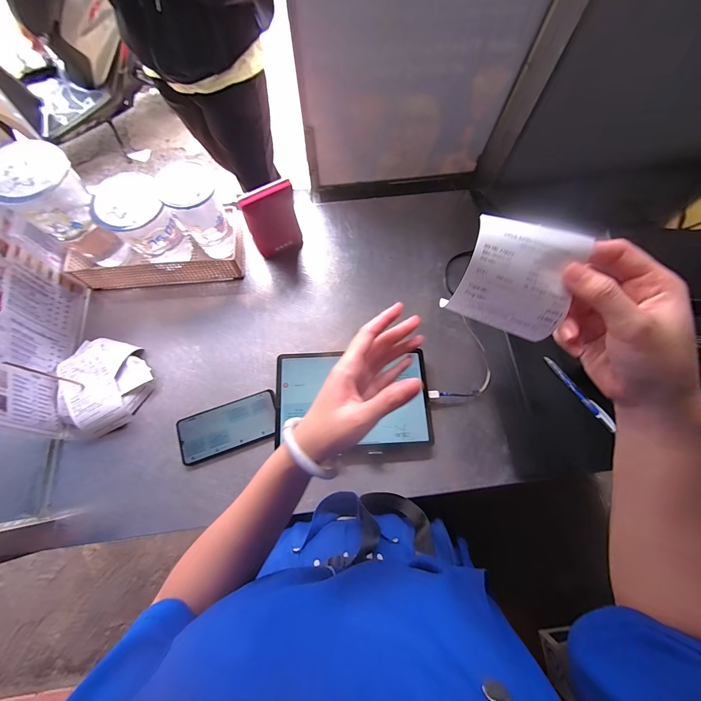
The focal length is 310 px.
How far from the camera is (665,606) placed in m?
0.240

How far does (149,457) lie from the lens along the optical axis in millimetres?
503

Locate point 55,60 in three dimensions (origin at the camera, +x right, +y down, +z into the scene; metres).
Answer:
(-1.554, -1.527, 1.644)

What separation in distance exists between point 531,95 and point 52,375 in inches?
36.92

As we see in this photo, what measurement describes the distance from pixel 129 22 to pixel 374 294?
961mm

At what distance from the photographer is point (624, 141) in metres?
0.826

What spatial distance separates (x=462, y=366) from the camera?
57.6cm

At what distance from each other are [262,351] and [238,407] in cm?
10.8

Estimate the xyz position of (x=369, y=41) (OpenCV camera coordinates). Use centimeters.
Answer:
(3.1, -50.2, 50.8)

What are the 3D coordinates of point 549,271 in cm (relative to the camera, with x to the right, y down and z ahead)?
(13.5, -5.3, 21.2)

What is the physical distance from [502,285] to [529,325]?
0.040m

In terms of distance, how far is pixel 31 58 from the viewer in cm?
161.9

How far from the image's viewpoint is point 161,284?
2.045ft

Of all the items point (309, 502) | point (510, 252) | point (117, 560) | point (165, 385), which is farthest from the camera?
point (117, 560)

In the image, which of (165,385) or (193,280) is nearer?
(165,385)

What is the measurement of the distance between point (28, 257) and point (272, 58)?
92.6cm

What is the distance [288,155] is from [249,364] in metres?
1.004

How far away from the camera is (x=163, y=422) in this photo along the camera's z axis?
528 millimetres

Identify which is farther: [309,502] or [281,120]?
[281,120]

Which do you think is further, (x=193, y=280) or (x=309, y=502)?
(x=193, y=280)

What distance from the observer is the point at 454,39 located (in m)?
0.514

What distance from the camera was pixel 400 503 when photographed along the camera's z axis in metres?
0.468

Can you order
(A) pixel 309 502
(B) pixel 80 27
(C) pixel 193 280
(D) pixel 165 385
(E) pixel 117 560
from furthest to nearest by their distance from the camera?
1. (B) pixel 80 27
2. (E) pixel 117 560
3. (C) pixel 193 280
4. (D) pixel 165 385
5. (A) pixel 309 502
